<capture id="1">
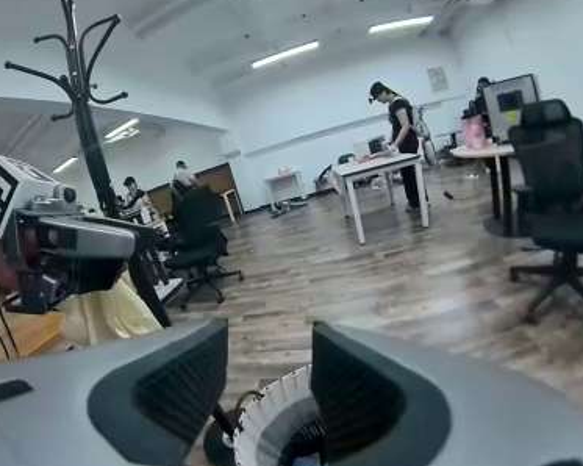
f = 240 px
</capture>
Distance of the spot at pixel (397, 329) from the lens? 1.23 metres
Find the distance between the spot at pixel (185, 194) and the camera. 2.44 metres
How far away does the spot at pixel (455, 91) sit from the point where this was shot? 4.19 metres
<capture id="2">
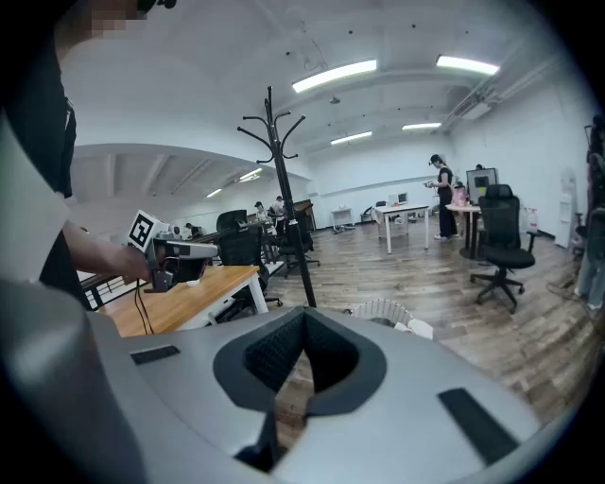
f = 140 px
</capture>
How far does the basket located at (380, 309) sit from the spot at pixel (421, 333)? 0.37 metres
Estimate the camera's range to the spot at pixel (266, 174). 5.50 metres
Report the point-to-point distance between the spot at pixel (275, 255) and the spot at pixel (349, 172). 4.05 metres
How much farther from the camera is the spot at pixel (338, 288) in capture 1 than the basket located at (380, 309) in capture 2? 0.99 metres
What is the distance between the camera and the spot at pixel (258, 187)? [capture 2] 6.13 metres
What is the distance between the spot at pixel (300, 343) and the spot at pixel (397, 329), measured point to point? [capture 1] 0.55 metres
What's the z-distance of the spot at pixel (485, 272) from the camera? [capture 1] 1.36 metres
